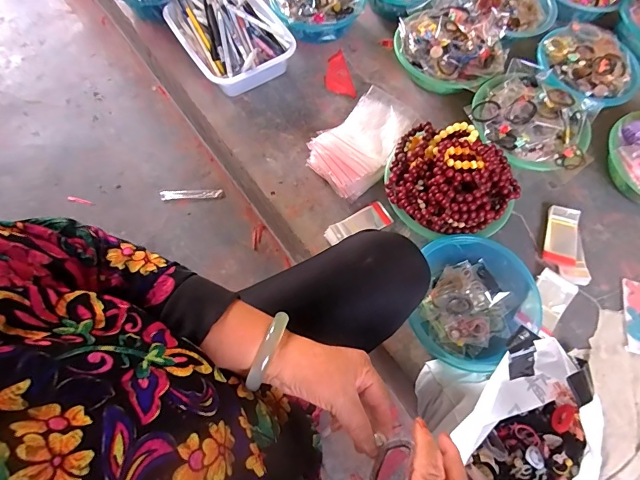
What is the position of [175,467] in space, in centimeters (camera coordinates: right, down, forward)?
(-8.3, 13.0, 22.3)

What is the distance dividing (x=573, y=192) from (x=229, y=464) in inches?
33.24

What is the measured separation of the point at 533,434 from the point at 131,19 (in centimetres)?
121.2

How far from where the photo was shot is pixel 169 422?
0.234 meters

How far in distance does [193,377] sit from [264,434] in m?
0.092

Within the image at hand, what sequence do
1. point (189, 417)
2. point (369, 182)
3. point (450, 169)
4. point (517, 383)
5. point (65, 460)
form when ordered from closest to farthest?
1. point (65, 460)
2. point (189, 417)
3. point (517, 383)
4. point (450, 169)
5. point (369, 182)

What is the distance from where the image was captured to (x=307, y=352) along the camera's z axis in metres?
0.346

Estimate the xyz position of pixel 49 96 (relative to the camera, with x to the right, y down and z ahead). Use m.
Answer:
(-0.775, -0.413, 1.129)

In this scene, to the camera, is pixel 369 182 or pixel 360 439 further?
pixel 369 182

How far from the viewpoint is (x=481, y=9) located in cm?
86.6

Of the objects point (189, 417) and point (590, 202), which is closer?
point (189, 417)

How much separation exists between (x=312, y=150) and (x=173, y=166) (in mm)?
465

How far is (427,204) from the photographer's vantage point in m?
0.677

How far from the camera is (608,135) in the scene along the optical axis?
78.6 centimetres

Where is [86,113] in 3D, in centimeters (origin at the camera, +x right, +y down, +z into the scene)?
(-65.7, -35.5, 110.3)

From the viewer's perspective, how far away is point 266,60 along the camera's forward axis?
2.741 ft

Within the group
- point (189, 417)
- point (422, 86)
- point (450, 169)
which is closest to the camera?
point (189, 417)

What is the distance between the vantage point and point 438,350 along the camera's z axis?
651mm

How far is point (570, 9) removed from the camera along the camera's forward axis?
0.946 meters

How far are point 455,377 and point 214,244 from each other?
2.054 ft

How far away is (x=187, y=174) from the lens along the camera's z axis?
1032 mm

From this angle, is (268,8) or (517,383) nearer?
(517,383)

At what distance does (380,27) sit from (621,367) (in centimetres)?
90.7
